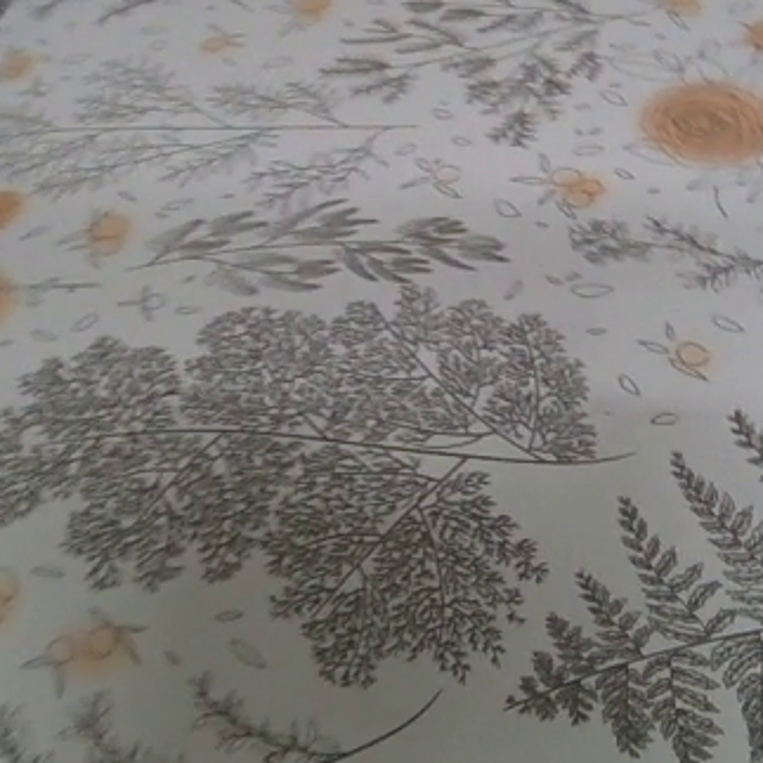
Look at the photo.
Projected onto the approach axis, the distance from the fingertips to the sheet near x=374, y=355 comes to 14.3 centimeters.
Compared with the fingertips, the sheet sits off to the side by 0.3 centimeters right.
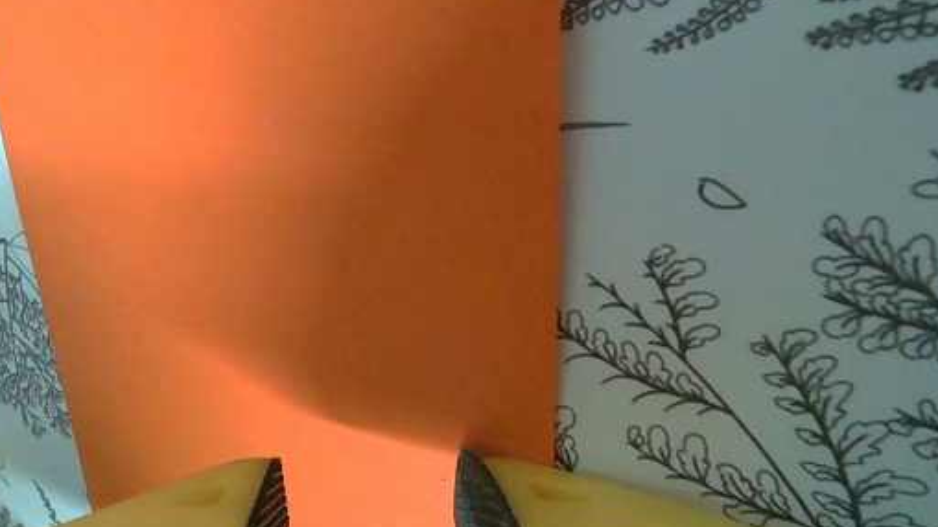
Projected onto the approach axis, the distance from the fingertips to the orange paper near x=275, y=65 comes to 1.6 centimeters.
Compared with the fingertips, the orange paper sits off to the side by 1.3 centimeters left.
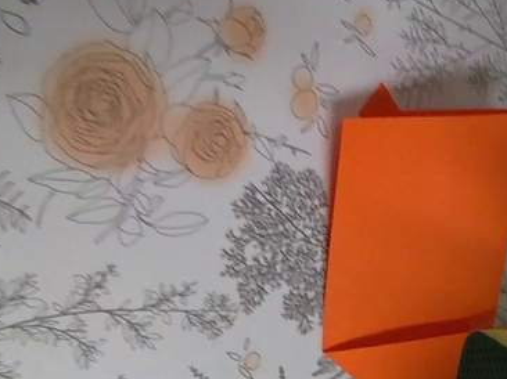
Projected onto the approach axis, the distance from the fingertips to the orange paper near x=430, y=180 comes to 13.1 centimeters.
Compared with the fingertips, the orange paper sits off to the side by 10.2 centimeters right.
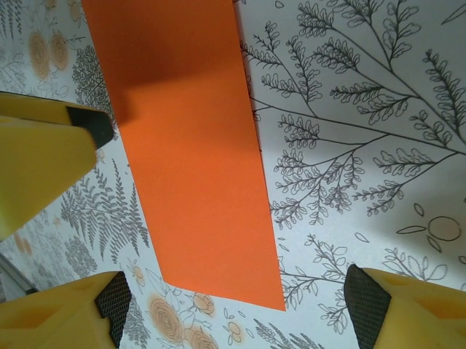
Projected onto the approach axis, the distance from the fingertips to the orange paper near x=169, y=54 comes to 9.7 centimeters.
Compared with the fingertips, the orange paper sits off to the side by 3.6 centimeters left.
